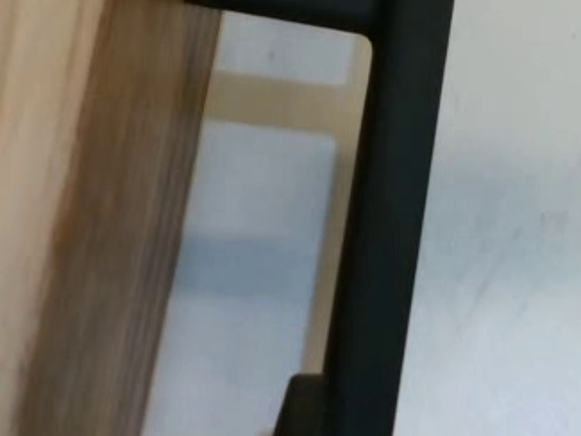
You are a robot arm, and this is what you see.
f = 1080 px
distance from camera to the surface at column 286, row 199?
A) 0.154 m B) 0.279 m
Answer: B
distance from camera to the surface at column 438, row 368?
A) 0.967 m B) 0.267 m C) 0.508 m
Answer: B
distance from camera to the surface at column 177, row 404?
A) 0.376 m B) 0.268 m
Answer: B
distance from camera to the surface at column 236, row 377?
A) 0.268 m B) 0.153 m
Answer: A
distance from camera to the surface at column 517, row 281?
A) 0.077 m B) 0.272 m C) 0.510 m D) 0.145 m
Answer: B
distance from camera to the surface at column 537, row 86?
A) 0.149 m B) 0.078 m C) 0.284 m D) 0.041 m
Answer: C
